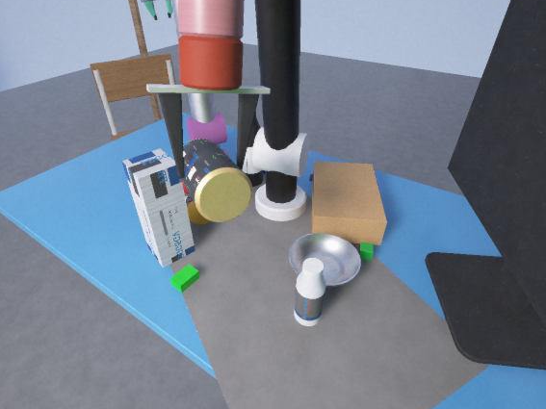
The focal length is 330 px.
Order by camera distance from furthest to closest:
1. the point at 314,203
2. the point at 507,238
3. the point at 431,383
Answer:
the point at 314,203
the point at 507,238
the point at 431,383

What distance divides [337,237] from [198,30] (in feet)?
1.527

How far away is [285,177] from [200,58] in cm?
41.0

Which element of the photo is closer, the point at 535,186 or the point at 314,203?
the point at 535,186

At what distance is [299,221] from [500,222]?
369 millimetres

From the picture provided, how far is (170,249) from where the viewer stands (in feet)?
2.073

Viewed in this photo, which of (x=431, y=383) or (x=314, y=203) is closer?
(x=431, y=383)

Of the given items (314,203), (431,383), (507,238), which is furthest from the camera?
(314,203)

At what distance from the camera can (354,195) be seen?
723 mm

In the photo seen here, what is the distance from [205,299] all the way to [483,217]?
0.518 m

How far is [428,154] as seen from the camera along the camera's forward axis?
2655mm

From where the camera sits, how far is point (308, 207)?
796 mm

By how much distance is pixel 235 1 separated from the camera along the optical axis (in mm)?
311

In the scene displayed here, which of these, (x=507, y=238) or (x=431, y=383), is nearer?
(x=431, y=383)

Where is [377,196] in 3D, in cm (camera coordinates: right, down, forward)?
(22.1, -1.6, 72.1)

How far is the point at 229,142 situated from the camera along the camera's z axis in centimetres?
105.9

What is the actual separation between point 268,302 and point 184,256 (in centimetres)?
20.0

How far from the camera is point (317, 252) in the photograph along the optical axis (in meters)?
0.670

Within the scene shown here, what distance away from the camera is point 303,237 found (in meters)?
0.664

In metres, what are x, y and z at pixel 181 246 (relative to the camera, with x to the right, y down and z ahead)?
(-0.180, 0.083, 0.647)

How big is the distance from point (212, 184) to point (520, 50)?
21.16 inches

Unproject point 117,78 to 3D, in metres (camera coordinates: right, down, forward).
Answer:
(-0.835, -0.676, 1.752)

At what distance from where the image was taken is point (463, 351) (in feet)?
1.672
